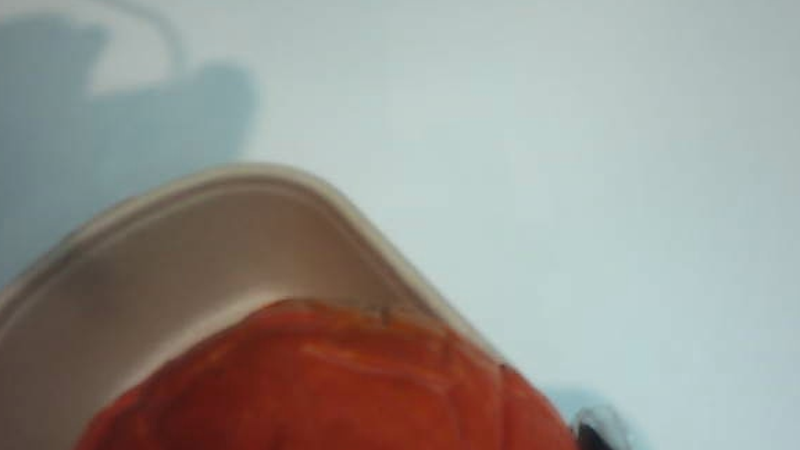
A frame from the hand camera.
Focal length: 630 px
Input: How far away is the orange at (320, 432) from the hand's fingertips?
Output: 32 millimetres
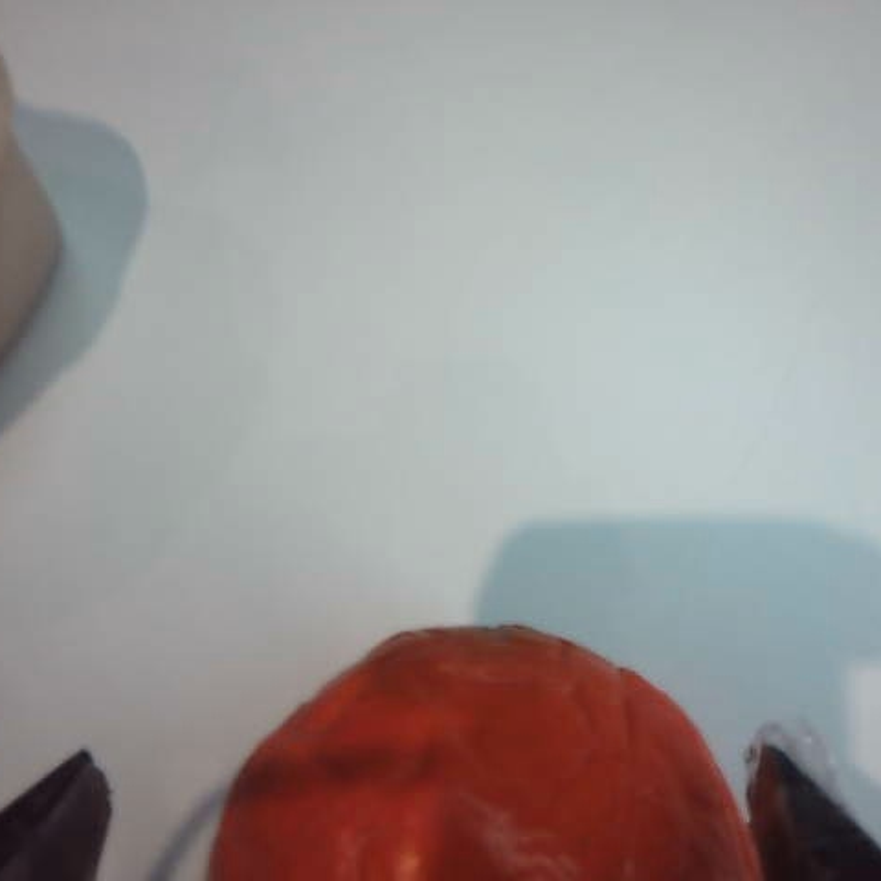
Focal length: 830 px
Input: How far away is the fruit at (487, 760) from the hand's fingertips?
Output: 6 millimetres
